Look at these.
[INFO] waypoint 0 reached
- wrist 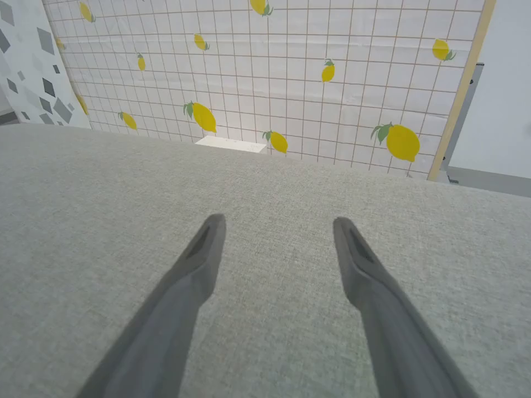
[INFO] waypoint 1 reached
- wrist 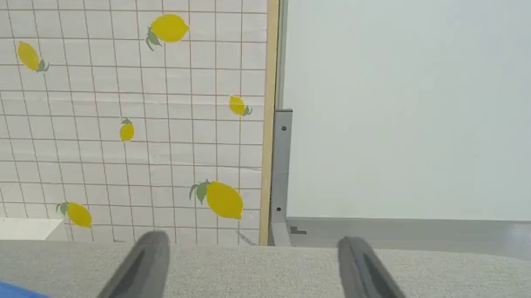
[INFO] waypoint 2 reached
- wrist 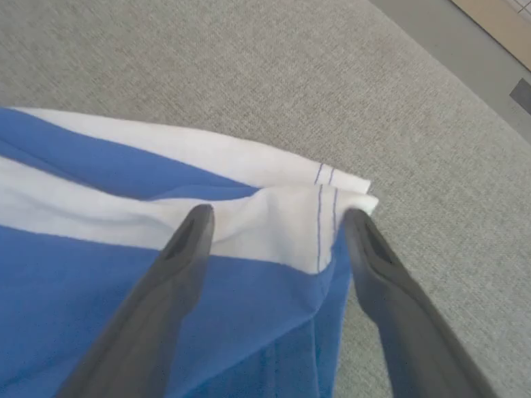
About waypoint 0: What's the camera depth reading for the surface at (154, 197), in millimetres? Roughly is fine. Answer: 207 mm.
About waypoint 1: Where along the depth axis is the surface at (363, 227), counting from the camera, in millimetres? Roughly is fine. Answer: 1159 mm.
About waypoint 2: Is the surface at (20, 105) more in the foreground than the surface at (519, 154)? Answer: Yes.
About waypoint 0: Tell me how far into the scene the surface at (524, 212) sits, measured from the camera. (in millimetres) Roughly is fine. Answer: 189 mm.
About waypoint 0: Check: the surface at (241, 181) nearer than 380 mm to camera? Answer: Yes.
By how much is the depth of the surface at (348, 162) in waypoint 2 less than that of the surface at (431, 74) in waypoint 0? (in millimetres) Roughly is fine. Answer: 425 mm.
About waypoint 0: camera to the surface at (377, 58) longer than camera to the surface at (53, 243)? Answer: Yes.
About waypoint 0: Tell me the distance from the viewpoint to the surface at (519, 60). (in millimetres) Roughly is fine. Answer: 612 mm.
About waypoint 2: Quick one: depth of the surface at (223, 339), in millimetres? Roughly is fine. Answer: 113 mm.
